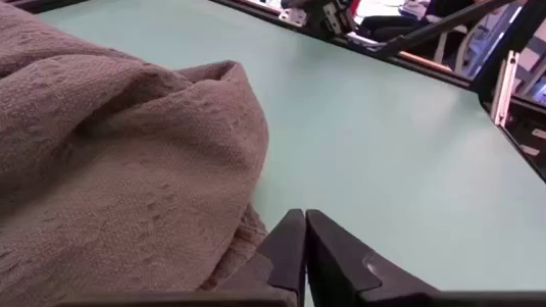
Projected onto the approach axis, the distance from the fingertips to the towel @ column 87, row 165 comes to 6.3 centimetres.
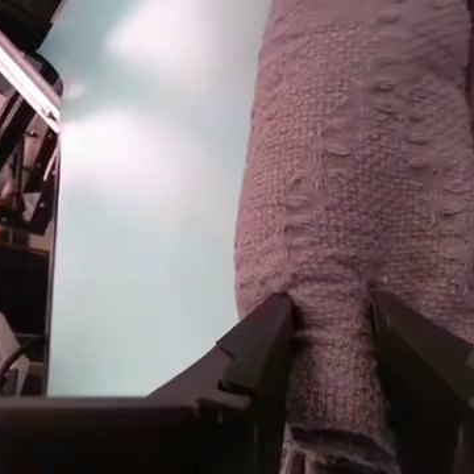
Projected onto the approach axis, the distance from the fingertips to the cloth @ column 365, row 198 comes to 1.1 centimetres.
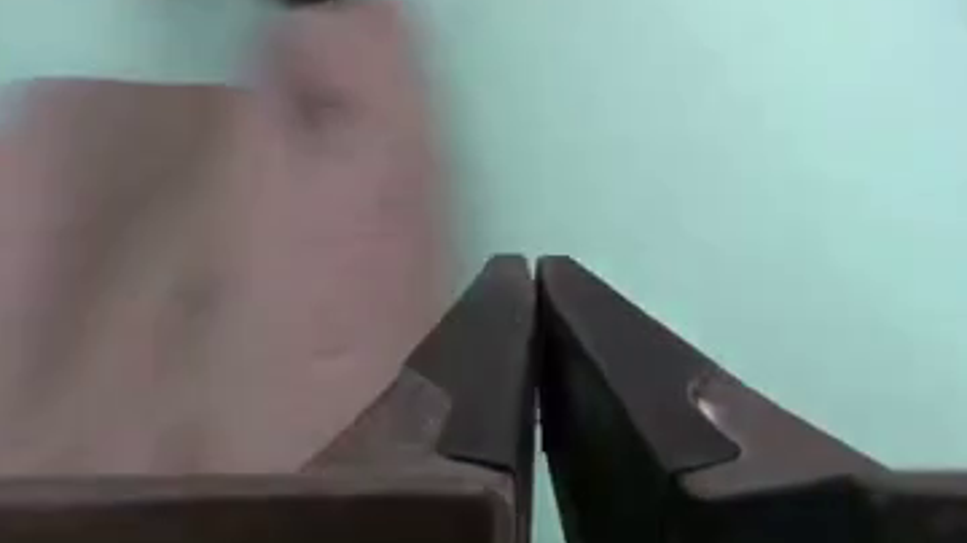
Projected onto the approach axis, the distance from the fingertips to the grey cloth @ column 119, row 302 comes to 14.1 centimetres.
